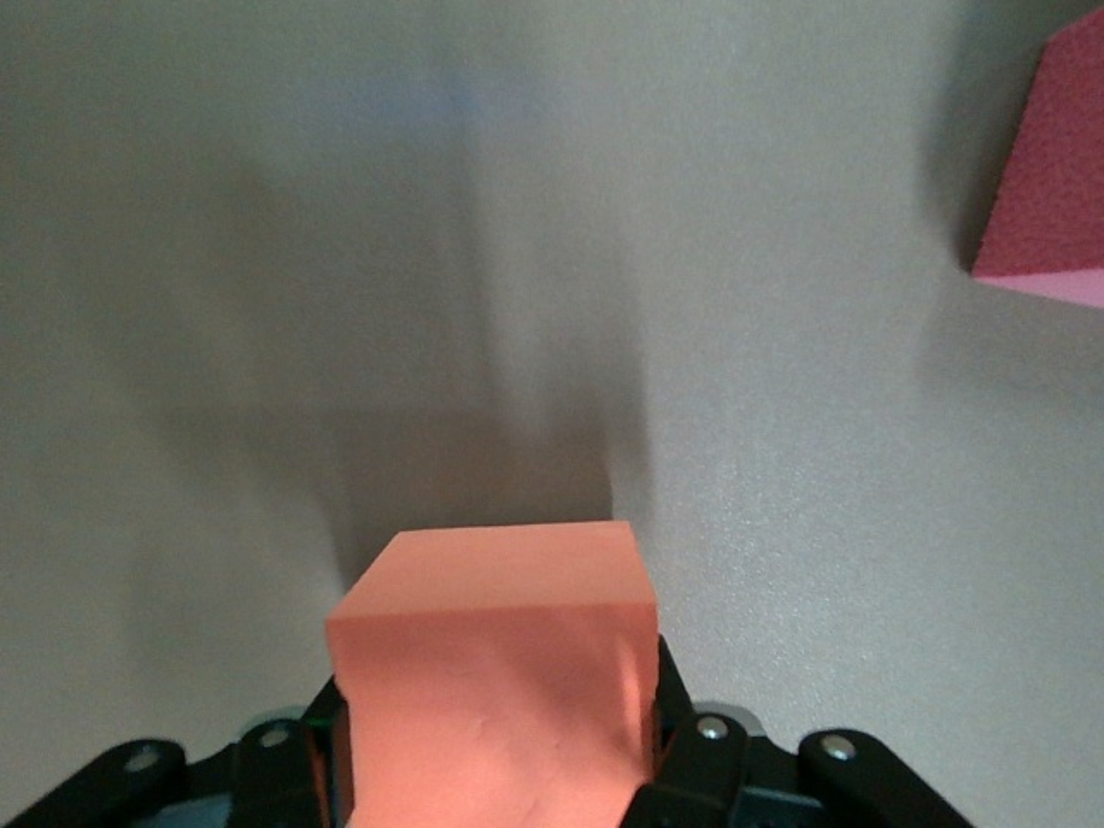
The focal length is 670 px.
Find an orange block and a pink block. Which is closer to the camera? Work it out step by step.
Orange block: pixel (495, 663), depth ≈ 12.2 cm
Pink block: pixel (1044, 233), depth ≈ 14.9 cm
Depths: 12.2 < 14.9
Closer to the camera: orange block
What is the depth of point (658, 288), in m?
0.18
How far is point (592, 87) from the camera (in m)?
0.17
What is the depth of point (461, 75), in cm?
17.3
